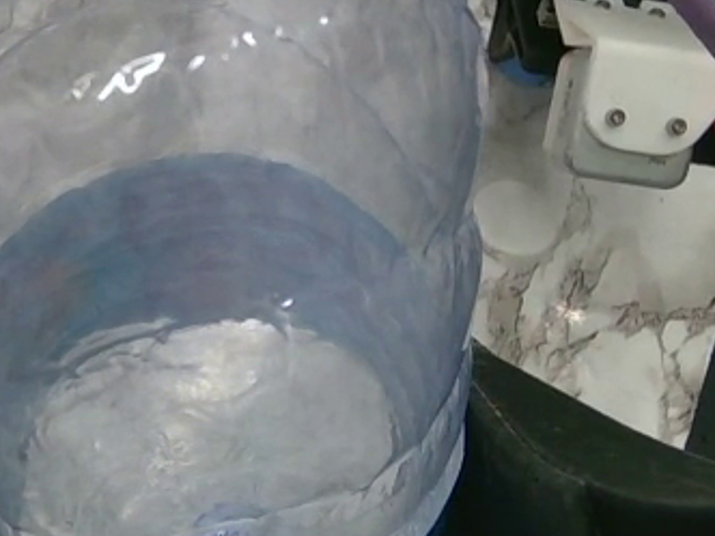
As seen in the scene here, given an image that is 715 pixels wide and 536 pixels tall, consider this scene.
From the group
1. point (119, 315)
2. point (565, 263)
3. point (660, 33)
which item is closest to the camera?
point (119, 315)

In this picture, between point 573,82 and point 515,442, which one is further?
point 573,82

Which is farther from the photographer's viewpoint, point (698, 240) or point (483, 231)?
point (698, 240)

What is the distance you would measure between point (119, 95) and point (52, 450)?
0.032 meters

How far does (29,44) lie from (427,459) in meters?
0.055

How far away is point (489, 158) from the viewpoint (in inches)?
16.15

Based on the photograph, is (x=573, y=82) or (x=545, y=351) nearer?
(x=573, y=82)

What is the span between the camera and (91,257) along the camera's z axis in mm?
72

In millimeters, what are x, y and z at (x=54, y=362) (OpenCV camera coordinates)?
(-27, 9, 74)

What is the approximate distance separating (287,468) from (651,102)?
23.0 cm

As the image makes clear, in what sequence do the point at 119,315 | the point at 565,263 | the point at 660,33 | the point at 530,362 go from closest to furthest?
1. the point at 119,315
2. the point at 660,33
3. the point at 530,362
4. the point at 565,263

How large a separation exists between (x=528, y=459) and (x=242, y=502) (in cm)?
2.6

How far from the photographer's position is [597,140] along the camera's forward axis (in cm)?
27.9

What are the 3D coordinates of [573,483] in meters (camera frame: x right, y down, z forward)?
(0.017, 0.017, 0.072)

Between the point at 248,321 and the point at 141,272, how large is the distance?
11 mm

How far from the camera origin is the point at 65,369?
74 mm

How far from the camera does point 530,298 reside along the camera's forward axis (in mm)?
380

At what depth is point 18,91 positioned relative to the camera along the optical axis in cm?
6.9

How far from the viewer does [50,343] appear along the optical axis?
0.242 ft

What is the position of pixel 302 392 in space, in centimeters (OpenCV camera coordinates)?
(-0.5, 1.1, 7.9)

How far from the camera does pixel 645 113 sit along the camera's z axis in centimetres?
27.5

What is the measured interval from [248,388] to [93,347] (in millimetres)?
14

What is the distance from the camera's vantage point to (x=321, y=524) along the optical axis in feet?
0.263
